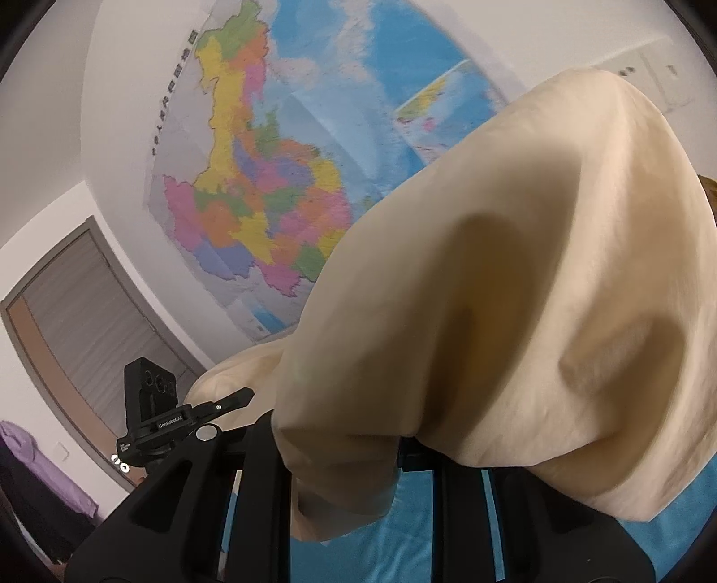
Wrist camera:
how far is the spot at pixel (180,139) from the spot at pixel (281,89) in real life
A) 282 mm
B) 134 mm
Answer: A)
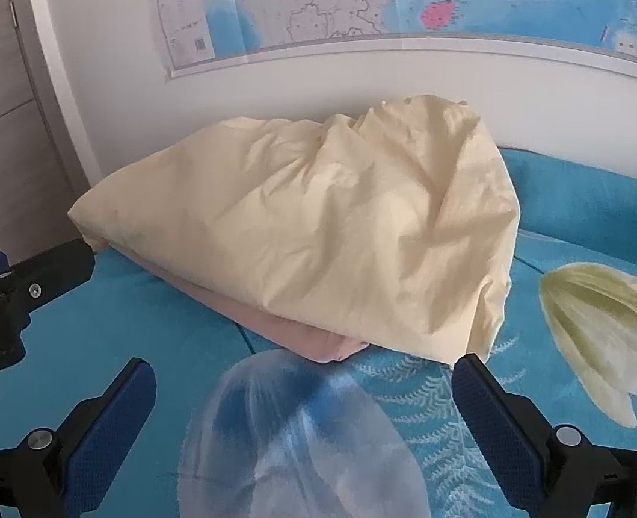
how far is the spot at pixel (473,391) from the spot at pixel (339,247) in real life
A) 62 mm
B) 117 mm
Answer: B)
